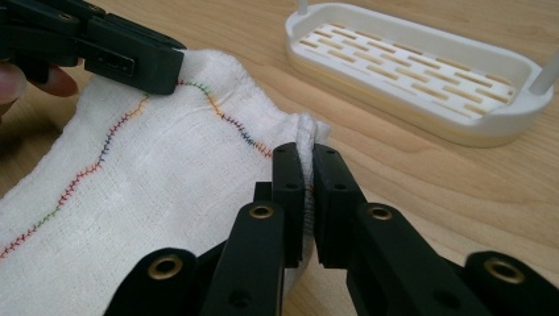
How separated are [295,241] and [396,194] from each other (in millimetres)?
86

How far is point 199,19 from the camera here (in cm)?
28.2

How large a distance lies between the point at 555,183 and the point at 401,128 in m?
0.077

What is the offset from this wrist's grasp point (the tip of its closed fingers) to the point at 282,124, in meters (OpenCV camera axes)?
(-0.007, -0.020, 0.006)

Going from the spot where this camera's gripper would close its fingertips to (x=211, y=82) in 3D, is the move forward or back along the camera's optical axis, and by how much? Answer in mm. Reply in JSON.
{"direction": "forward", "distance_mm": 25}

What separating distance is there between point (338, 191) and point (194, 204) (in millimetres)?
54

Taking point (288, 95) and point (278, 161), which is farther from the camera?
point (288, 95)

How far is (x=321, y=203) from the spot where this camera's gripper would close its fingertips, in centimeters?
3.1

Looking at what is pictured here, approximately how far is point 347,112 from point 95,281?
0.154 meters

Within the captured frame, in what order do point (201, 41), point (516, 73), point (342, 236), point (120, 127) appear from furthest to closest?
point (201, 41)
point (516, 73)
point (120, 127)
point (342, 236)

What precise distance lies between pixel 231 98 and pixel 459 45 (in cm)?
15.3

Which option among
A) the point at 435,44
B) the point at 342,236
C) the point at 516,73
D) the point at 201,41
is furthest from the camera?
the point at 201,41

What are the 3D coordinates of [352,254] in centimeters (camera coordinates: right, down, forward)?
(1.9, 2.6, 7.5)

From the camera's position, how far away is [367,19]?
8.47 inches

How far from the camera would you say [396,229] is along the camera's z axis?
0.206ft

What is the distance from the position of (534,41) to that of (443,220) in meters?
0.188

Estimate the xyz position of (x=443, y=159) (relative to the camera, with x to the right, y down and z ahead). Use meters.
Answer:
(0.089, 0.001, 0.155)

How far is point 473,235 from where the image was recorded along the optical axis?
0.421ft

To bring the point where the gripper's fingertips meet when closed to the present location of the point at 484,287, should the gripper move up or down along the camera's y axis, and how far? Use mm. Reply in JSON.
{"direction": "down", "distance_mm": 17}

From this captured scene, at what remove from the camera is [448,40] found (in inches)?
7.34

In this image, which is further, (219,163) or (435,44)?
(435,44)

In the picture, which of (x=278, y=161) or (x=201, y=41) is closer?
(x=278, y=161)

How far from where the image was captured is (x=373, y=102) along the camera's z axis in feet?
0.597

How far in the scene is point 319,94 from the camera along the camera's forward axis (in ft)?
0.644

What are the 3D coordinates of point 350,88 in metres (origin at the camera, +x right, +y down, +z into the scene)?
(0.047, -0.046, 0.189)

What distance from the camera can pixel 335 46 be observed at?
8.25 inches

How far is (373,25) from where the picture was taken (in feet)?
0.702
